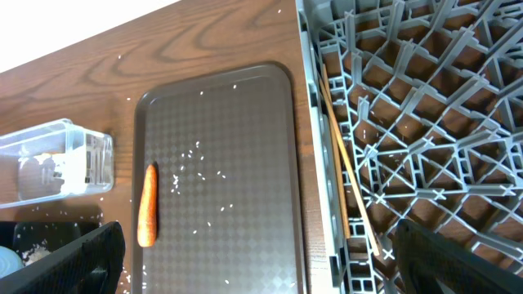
Question for the scene: gripper goes 60 centimeters ahead in its facing direction — is the carrot still beyond it?
No
In the robot's wrist image, does the tool tip move up or down to aim at the black tray located at (227,248)?
down
Along the gripper's pointing direction, how far is the fingertip plane from the black tray located at (227,248), in centimetres?
23
How far across, left or right, is the carrot from the jaws, in centimetres?
left 19
